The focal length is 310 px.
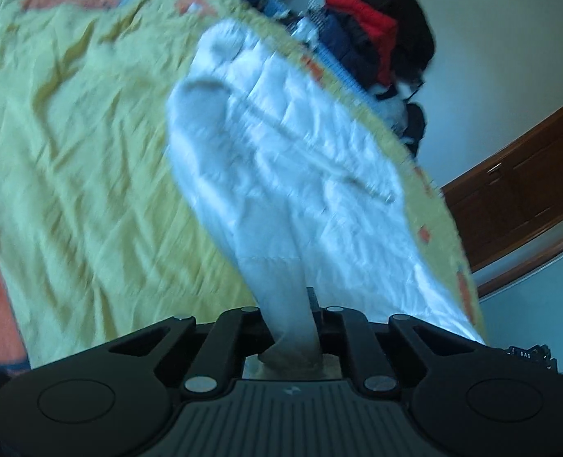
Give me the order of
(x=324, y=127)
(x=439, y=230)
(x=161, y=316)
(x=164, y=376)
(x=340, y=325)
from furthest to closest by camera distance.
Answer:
(x=439, y=230), (x=324, y=127), (x=161, y=316), (x=340, y=325), (x=164, y=376)

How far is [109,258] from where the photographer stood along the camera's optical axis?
0.19m

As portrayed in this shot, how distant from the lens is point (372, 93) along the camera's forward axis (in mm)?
1809

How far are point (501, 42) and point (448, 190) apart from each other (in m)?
1.35

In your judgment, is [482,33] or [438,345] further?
[482,33]

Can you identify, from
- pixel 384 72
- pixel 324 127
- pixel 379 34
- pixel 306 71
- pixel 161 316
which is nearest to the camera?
pixel 161 316

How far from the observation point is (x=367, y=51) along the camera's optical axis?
1.50m

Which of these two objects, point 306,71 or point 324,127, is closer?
point 324,127

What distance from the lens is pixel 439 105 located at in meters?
2.02

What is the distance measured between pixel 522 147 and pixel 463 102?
63.5 centimetres

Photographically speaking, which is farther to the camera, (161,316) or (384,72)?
(384,72)

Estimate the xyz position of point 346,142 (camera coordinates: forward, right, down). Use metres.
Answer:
(0.495, 0.109, -0.145)

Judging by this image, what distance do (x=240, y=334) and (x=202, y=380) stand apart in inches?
1.05

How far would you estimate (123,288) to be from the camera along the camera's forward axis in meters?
0.18

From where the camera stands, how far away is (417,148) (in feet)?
6.90

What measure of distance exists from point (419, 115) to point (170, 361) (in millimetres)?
2432

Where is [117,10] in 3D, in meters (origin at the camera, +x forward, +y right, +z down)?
(0.316, -0.247, -0.320)

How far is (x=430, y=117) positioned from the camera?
2089 millimetres

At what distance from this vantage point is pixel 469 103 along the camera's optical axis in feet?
6.25

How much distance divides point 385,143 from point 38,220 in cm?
93.2

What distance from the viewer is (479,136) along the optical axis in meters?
1.98

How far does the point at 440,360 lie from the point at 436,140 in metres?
2.51

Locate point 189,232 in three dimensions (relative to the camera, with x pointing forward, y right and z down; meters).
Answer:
(0.244, -0.075, 0.003)
